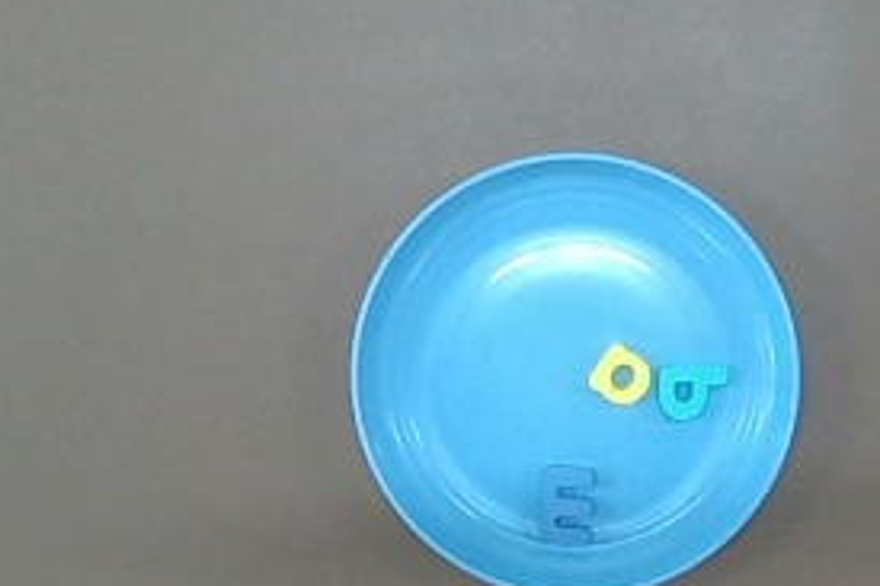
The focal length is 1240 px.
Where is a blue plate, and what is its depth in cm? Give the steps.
Location: (580, 369)
Edges: (353, 376), (798, 376)
Apparent size = 798 − 353 = 445 px
Actual size ≈ 19.7 cm
Distance = focal length × actual size / apparent size = 1240 × 19.7 / 445 = 54.9 cm
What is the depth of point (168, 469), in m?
0.583
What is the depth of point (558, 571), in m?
0.566
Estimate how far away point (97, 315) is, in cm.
57.5
